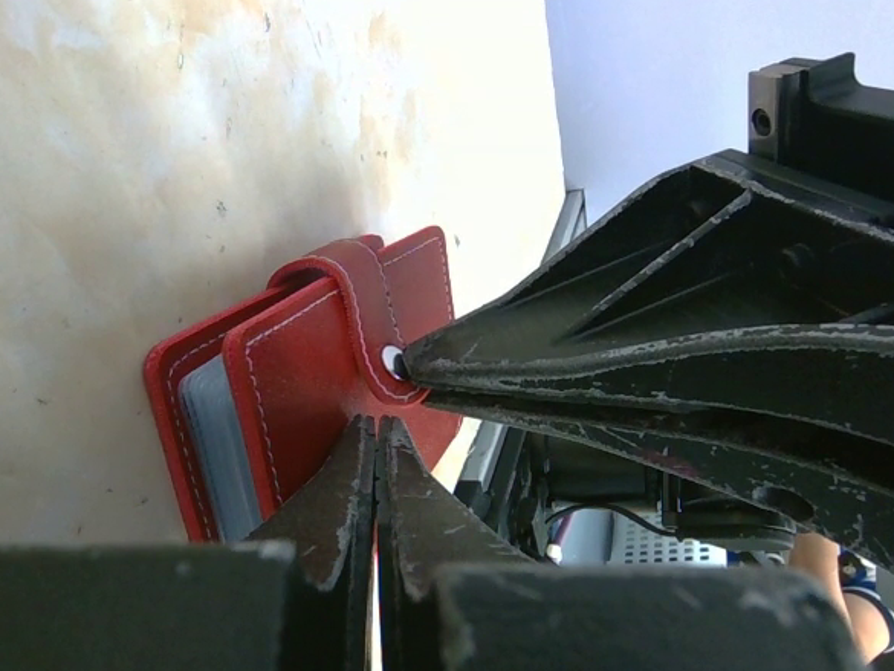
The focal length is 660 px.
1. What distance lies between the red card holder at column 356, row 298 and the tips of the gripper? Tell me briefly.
That's about 30 millimetres.
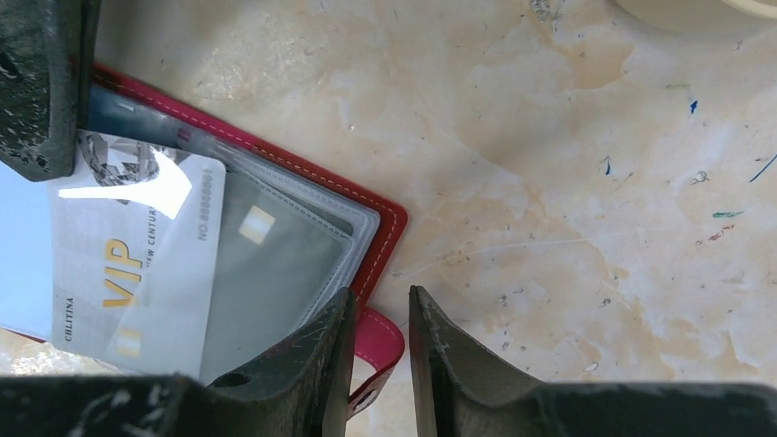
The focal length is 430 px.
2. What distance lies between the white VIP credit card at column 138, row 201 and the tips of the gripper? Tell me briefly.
That's about 83 millimetres.
